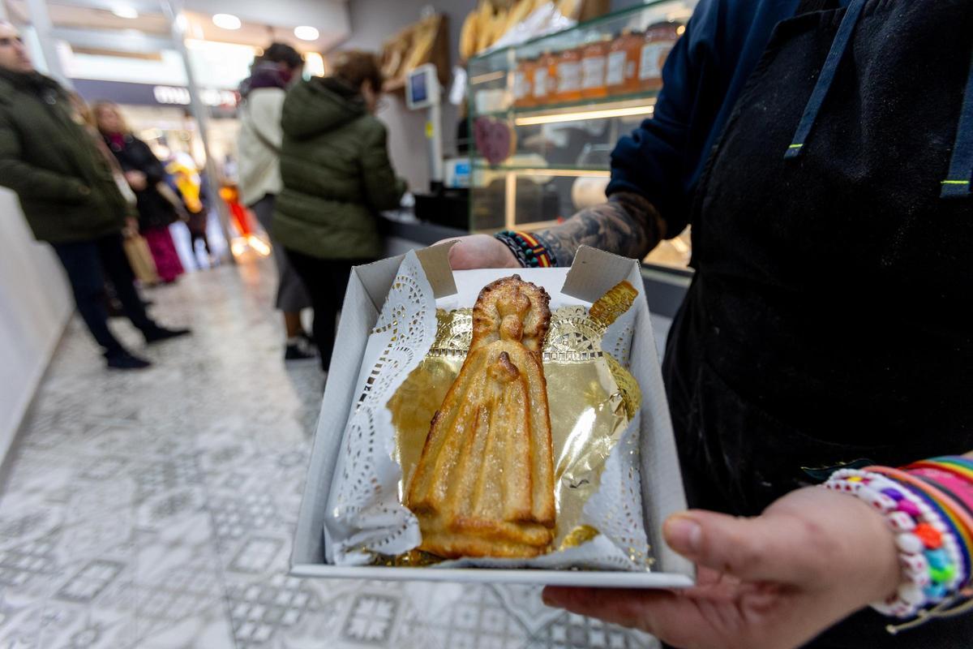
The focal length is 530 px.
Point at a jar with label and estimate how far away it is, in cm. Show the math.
Location: (656, 53)
Opposite edges: (643, 89), (667, 23)
Span in the image = sqrt((667 - 643)**2 + (89 - 23)**2) = 70 px
Actual span ~ 10.1 cm
Depth = focal length * actual span / span in the image = 530 * 10.1 / 70 = 76.5 cm
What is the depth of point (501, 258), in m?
0.459
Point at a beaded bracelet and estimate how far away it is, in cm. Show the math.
Location: (910, 541)
Opposite edges: (867, 471), (942, 599)
Span in the image = sqrt((942 - 867)**2 + (599 - 471)**2) = 148 px
Actual span ~ 6.4 cm
Depth = focal length * actual span / span in the image = 530 * 6.4 / 148 = 22.9 cm
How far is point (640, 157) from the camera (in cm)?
48.5
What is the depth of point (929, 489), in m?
0.232
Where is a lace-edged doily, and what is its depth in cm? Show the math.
Location: (375, 443)
Opposite edges: (357, 408), (640, 492)
Span in the image = sqrt((640 - 357)**2 + (492 - 408)**2) = 295 px
Actual span ~ 16.6 cm
Depth = focal length * actual span / span in the image = 530 * 16.6 / 295 = 29.8 cm
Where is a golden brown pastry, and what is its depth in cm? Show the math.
Location: (491, 437)
Opposite edges: (473, 556), (516, 276)
Span in the image = sqrt((516 - 473)**2 + (556 - 276)**2) = 283 px
Actual span ~ 18.2 cm
Depth = focal length * actual span / span in the image = 530 * 18.2 / 283 = 34.1 cm
